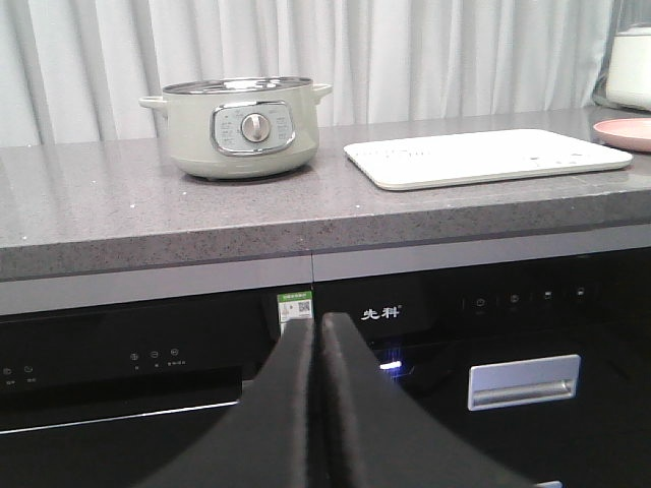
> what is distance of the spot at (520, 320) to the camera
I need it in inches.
27.0 inches.
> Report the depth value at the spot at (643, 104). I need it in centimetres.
109.3 centimetres.
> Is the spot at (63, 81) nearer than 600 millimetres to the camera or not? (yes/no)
No.
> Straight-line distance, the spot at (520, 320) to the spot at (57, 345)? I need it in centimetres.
59.1 centimetres.
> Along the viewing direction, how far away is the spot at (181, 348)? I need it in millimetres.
635 millimetres.
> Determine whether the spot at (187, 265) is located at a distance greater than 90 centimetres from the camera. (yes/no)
No.
